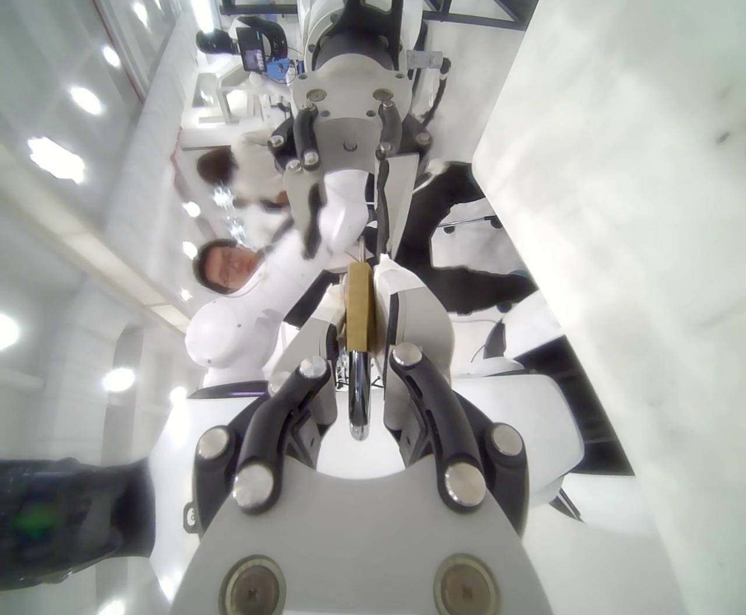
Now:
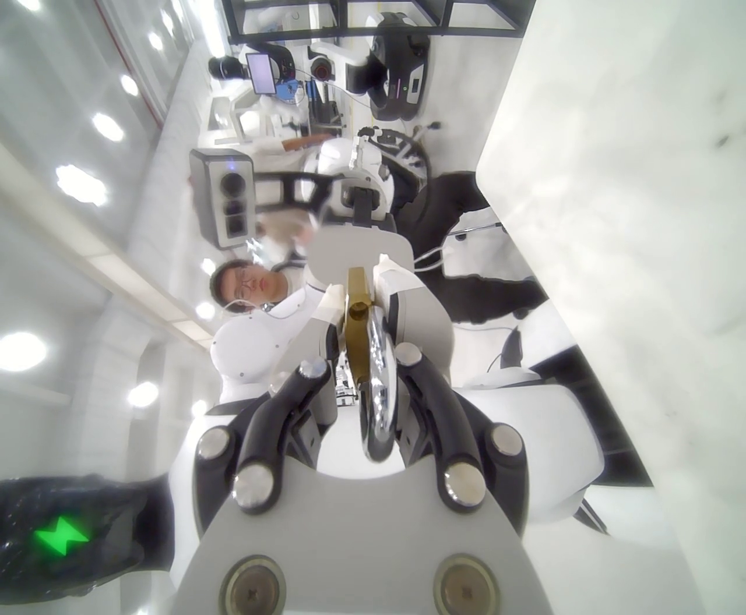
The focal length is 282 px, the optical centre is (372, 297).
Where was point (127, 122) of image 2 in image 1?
[107, 95]
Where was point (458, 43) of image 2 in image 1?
[457, 31]
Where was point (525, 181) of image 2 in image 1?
[521, 172]
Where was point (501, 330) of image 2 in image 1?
[485, 322]
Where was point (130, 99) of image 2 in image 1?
[112, 72]
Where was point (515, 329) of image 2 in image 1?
[500, 322]
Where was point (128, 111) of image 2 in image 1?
[109, 84]
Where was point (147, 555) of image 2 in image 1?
[126, 541]
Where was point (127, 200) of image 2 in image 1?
[105, 176]
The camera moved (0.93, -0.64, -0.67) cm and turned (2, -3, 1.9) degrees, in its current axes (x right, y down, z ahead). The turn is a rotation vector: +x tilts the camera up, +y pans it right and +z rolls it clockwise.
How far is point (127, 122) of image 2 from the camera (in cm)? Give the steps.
In image 1: (107, 95)
Lens distortion: too large to triangulate
Estimated depth ~ 372.4 cm
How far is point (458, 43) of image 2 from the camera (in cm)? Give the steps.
In image 1: (457, 31)
Lens distortion: too large to triangulate
Estimated depth ~ 132.5 cm
